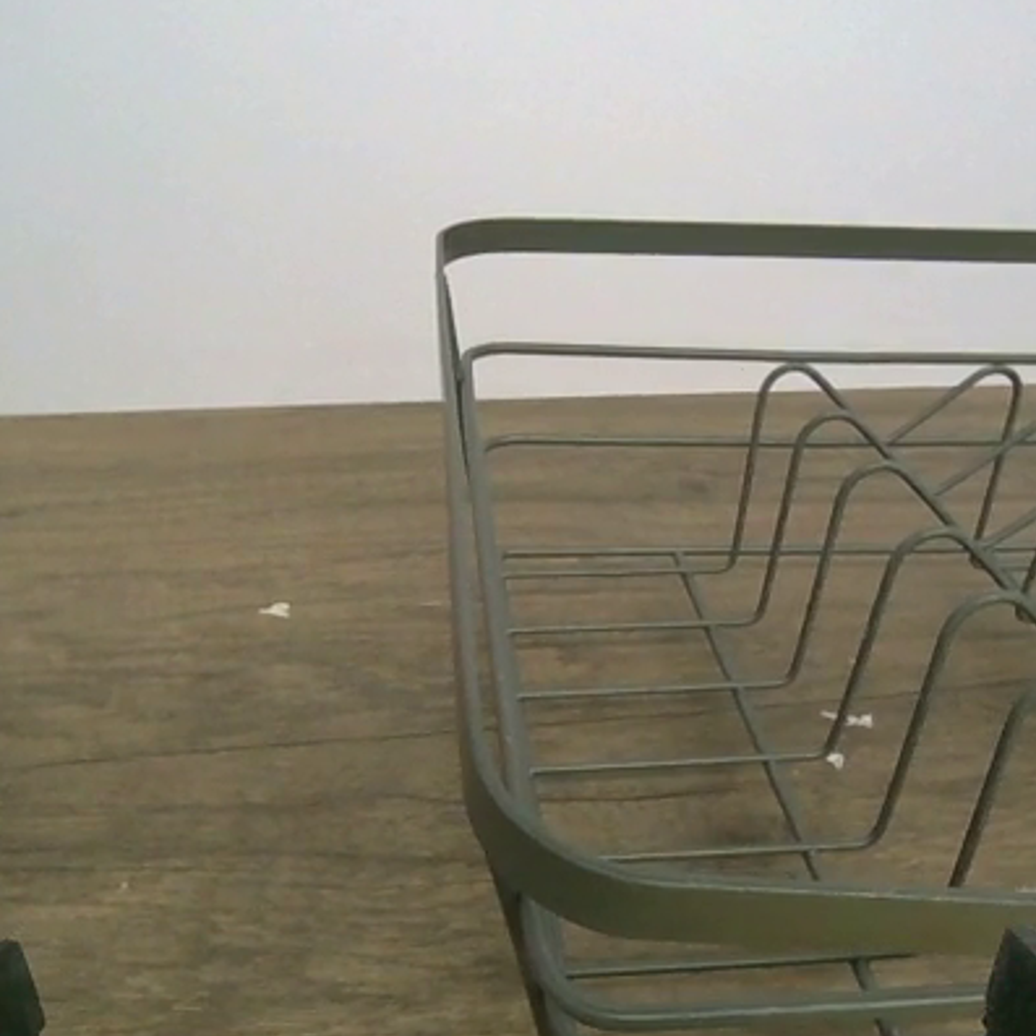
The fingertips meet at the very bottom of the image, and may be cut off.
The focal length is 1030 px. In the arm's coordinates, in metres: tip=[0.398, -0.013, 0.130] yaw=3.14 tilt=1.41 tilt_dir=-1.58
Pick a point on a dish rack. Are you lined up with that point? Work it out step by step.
Dish rack: pixel (849, 685)
Where the gripper would land if lowered vertically: below the image
Offset right in the image ≈ 0.107 m
Offset up in the image ≈ 0.184 m
Image right, in the arm's axes = (cos(yaw), sin(yaw)) = (cos(3.14), sin(3.14)) = (-1.000, 0.002)
Image up, in the arm's axes = (-sin(yaw), cos(yaw)) = (-0.002, -1.000)
Move = offset right × image right + offset up × image up = 0.107 × (-1.000, 0.002) + 0.184 × (-0.002, -1.000) = (-0.107, -0.184) m
Target = tip + move = (0.398, -0.013) + (-0.107, -0.184) = (0.291, -0.197) m
Distance to move = √((-0.107)² + (-0.184)²) = 0.213 m
Lined up (within 0.02 m)? 0.213 ≥ 0.02, so no
